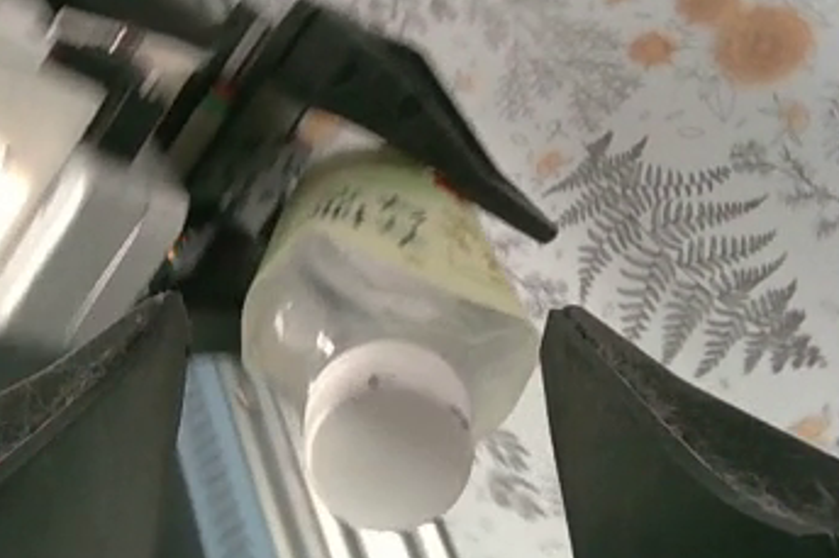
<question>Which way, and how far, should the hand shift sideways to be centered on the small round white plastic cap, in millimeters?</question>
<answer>Approximately 5mm right.</answer>
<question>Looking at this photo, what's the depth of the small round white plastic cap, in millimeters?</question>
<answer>162mm or so.</answer>
